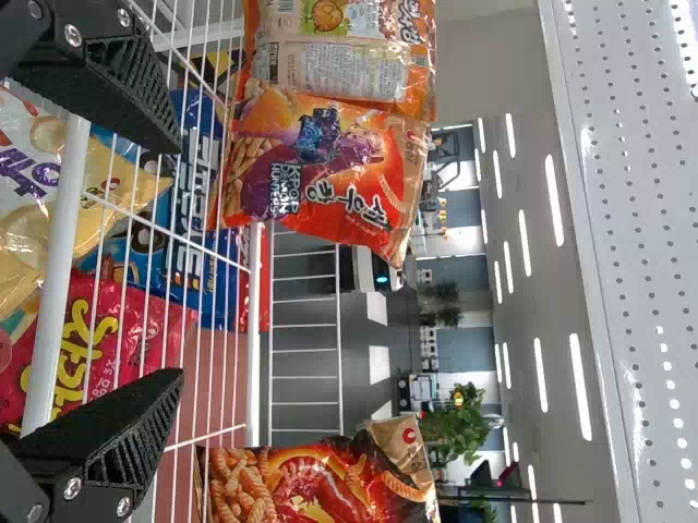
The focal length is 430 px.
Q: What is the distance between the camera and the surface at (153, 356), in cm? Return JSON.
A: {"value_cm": 40.1}
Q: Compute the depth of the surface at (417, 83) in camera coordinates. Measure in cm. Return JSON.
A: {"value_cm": 47.3}
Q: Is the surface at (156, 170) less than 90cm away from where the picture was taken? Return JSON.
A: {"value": true}
